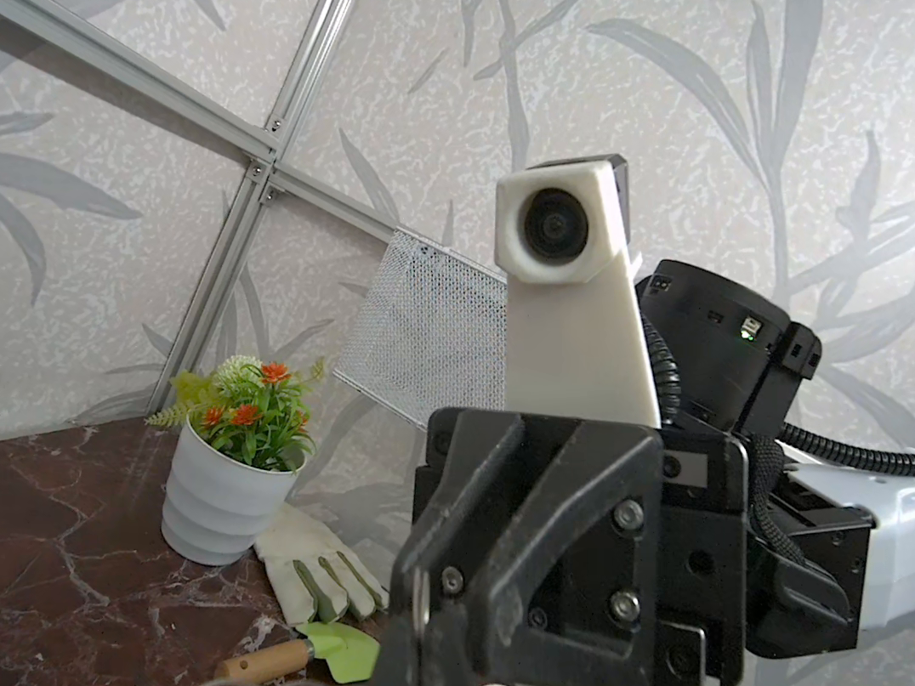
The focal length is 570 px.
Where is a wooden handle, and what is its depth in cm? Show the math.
Pixel: (284, 658)
Edges: (223, 678), (311, 650)
Size in the image = √((311 - 223)² + (678 - 650)²) = 92 px
Physical size ≈ 7.8 cm
Distance from the camera = focal length · physical size / size in the image = 570 · 7.8 / 92 = 48.3 cm
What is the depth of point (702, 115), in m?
0.667
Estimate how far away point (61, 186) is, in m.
0.581
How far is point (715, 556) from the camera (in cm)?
16.5
